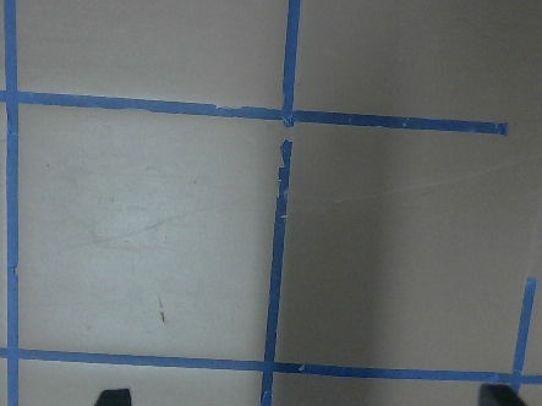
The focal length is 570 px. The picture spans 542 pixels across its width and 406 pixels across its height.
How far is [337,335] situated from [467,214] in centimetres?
16.6

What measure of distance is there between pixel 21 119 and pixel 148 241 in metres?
0.154

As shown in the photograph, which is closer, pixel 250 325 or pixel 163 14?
pixel 163 14

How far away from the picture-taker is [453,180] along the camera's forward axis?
0.516 m

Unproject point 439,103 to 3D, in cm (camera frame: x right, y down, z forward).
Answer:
(14.8, -8.8, 50.2)

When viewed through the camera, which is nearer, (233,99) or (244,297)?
(233,99)

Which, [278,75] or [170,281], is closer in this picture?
[278,75]

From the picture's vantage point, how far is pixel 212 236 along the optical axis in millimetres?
517

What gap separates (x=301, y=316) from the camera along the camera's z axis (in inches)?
21.11

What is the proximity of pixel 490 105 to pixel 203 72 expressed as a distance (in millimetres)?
253

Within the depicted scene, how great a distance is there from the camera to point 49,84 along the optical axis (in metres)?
0.484

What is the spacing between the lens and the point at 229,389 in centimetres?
54.8

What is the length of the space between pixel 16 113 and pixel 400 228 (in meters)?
0.357

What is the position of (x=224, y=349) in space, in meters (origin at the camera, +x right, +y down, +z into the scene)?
(-0.044, 0.139, 0.540)

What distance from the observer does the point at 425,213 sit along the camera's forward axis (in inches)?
20.52

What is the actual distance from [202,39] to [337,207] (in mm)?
189

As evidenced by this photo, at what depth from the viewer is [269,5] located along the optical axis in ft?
1.573

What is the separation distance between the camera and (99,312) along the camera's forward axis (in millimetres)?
527

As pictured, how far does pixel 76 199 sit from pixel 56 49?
13.1cm

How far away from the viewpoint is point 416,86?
49.8 centimetres

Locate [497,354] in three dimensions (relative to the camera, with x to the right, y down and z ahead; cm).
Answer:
(21.7, 14.5, 55.2)
